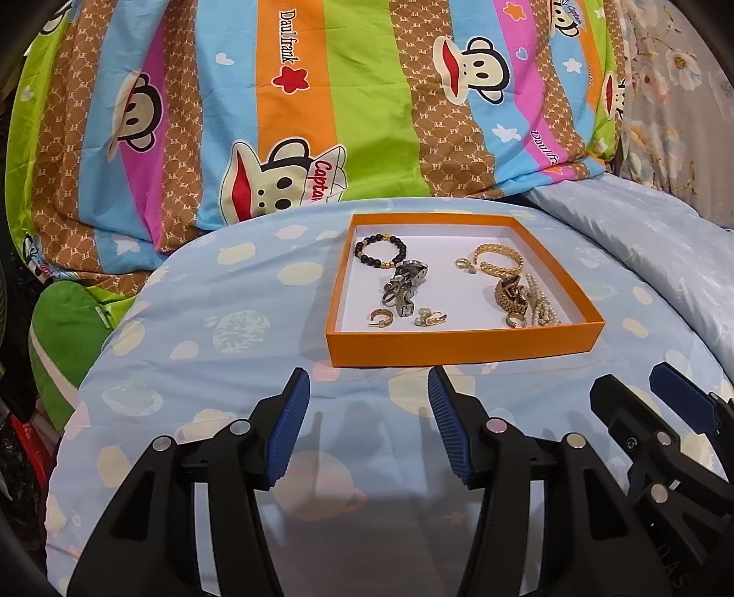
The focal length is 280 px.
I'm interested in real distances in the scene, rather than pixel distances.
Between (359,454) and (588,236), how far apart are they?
0.454m

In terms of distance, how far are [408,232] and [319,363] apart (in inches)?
8.36

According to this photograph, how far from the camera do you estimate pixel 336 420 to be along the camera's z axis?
154 millimetres

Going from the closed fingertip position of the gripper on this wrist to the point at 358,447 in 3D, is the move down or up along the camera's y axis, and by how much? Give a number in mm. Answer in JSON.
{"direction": "down", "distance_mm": 47}

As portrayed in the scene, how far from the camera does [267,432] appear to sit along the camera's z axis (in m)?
0.074

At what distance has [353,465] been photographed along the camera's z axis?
0.131 metres

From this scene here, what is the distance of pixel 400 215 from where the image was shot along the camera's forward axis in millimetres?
331

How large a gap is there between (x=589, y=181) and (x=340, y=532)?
0.838 meters

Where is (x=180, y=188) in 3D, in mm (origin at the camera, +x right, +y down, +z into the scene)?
(-346, -204, 409)

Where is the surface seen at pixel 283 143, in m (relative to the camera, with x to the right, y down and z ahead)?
(-0.136, -0.251, 0.396)

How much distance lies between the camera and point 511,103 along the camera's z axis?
0.465 m

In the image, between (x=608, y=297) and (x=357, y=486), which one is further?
(x=608, y=297)

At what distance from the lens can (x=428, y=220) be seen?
331 mm

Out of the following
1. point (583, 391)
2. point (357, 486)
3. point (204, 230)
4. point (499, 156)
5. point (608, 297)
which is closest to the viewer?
point (357, 486)

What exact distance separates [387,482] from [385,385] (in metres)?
0.064

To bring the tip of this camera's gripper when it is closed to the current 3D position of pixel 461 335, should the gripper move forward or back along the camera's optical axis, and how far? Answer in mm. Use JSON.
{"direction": "forward", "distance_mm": 34}

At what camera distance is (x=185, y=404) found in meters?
0.158

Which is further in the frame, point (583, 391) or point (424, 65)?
point (424, 65)

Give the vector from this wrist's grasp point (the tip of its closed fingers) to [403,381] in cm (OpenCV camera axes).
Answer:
(2.4, 1.8, 4.3)

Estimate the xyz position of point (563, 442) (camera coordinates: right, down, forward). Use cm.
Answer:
(5.7, 4.2, 5.9)

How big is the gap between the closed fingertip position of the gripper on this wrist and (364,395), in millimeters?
45

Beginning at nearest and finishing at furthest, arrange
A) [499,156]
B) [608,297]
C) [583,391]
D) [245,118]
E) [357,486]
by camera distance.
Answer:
[357,486]
[583,391]
[608,297]
[245,118]
[499,156]

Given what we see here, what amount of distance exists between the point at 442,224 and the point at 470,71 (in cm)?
44.2

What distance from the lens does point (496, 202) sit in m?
0.452

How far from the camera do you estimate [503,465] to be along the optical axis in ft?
0.184

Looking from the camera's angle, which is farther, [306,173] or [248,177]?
[306,173]

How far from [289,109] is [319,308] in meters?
0.369
